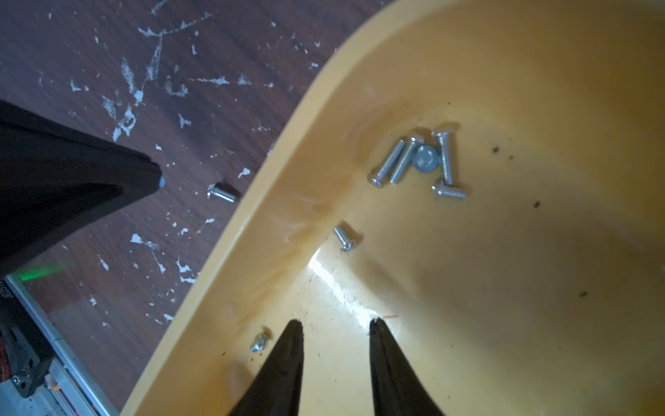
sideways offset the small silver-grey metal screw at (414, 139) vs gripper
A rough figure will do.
right 4 cm
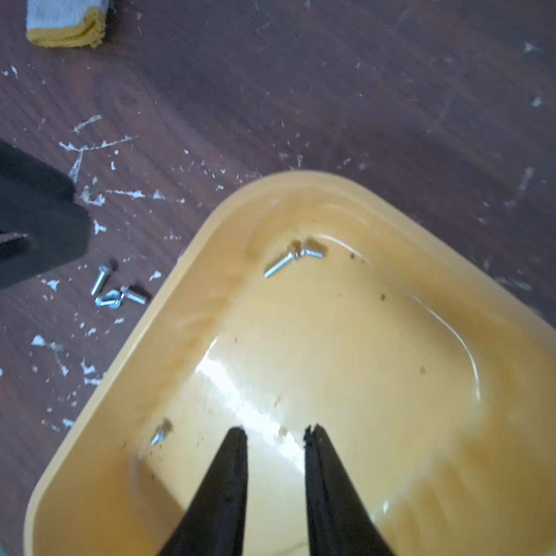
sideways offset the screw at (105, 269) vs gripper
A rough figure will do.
left 11 cm
